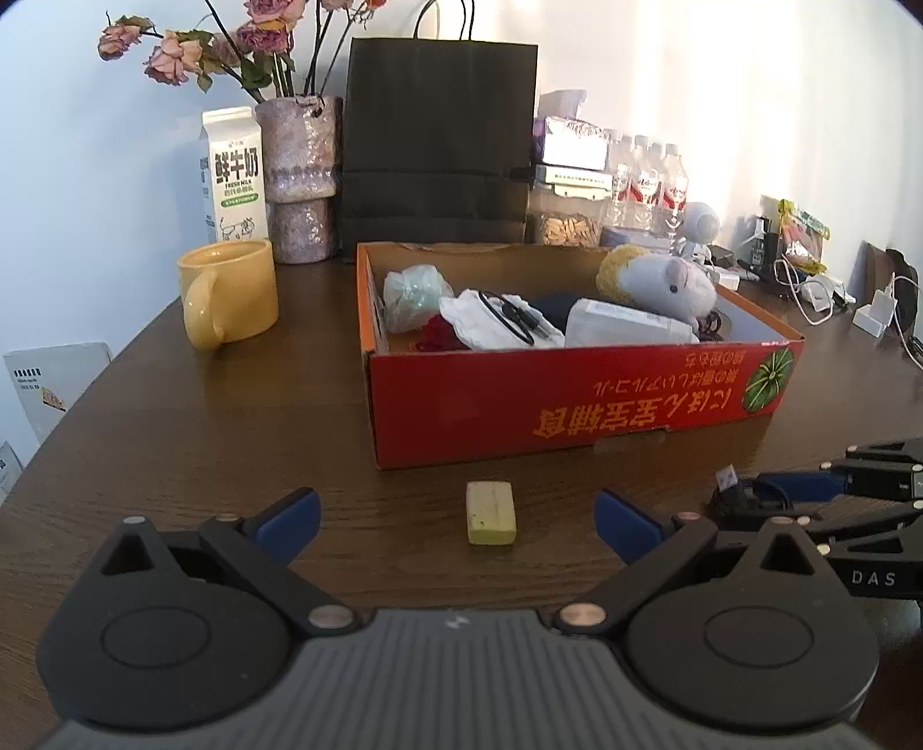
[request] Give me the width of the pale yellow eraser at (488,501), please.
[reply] Roughly 2.2 cm
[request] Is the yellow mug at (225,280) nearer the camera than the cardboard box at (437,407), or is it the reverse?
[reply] The cardboard box
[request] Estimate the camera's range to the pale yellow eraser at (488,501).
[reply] Roughly 20.1 cm
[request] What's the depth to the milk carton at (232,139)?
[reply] Roughly 41.6 cm
